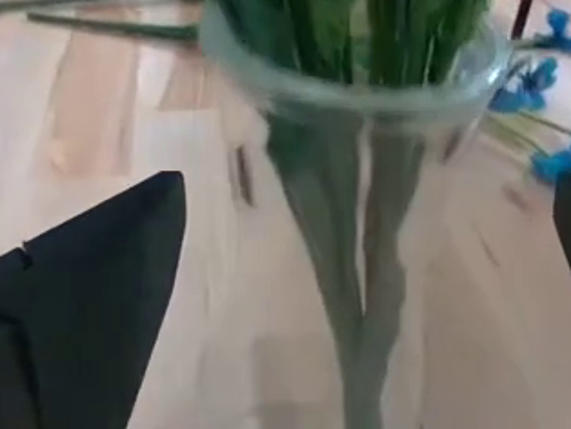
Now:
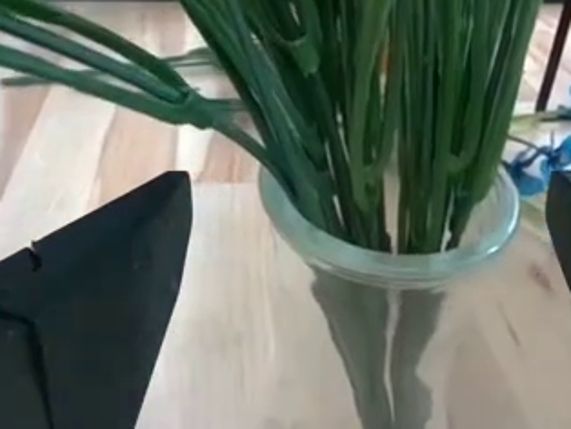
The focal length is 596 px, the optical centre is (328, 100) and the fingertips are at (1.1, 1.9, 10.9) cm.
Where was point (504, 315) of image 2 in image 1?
[479, 235]
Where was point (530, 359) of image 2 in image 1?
[509, 281]
